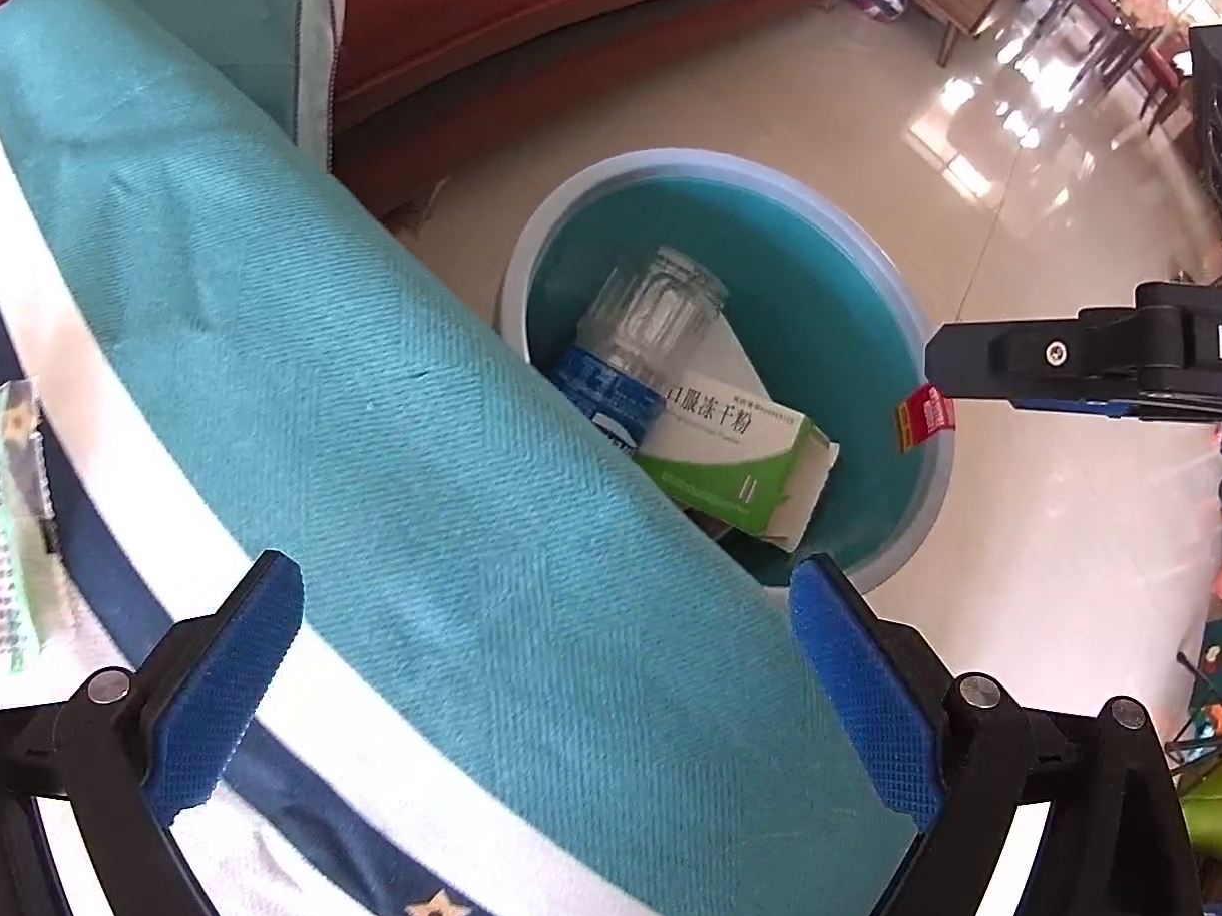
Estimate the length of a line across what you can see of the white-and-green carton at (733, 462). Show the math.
True span: about 7.3 cm
Edges: (711, 515), (763, 395)
Span in the image = sqrt((763 - 711)^2 + (515 - 395)^2) = 131 px
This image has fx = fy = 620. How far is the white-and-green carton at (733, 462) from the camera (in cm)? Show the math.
Distance = focal length * true span / span in the image = 620 * 7.3 / 131 = 34.5 cm
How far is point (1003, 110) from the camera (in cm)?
137.0
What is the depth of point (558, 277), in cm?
30.4
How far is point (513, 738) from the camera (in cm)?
13.3
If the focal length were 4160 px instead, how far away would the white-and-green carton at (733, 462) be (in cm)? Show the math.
Distance = focal length * true span / span in the image = 4160 * 7.3 / 131 = 231.8 cm
